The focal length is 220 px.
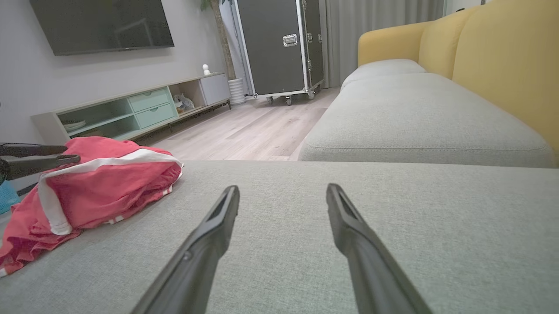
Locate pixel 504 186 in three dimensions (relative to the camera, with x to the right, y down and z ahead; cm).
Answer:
(28.5, 1.5, 26.2)

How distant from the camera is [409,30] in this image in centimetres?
206.5

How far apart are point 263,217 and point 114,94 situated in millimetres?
2439

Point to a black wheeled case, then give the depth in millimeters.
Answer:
(279, 43), 2330 millimeters

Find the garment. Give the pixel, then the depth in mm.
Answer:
(100, 183), 291 mm

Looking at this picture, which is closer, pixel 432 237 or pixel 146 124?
pixel 432 237

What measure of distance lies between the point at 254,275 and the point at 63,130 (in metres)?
2.057

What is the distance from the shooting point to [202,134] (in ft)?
6.922

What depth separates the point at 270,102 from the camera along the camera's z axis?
2.982 m

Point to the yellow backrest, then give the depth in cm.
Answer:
[502, 66], 67.2 cm

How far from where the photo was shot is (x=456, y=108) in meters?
0.590

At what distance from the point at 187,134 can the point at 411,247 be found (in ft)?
7.636

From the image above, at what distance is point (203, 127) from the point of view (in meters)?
2.361

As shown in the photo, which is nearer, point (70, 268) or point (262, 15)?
point (70, 268)

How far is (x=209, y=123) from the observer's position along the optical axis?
2471mm

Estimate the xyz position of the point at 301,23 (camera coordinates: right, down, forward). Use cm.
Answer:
(21.7, -154.2, 217.6)

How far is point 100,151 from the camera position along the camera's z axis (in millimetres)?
337

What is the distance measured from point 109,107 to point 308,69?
2.015 meters

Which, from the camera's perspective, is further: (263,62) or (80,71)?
(263,62)

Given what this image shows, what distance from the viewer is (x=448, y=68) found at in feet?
4.045

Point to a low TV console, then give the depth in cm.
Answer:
[131,108], 188.9 cm
